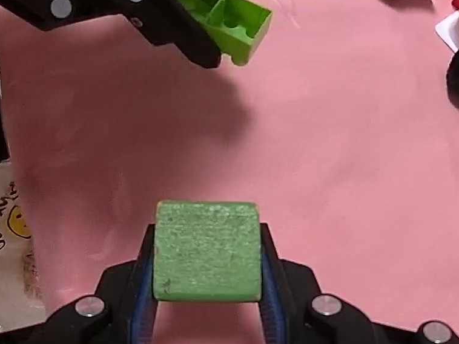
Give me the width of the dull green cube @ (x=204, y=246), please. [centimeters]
2.9cm
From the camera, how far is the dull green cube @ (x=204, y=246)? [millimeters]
98mm
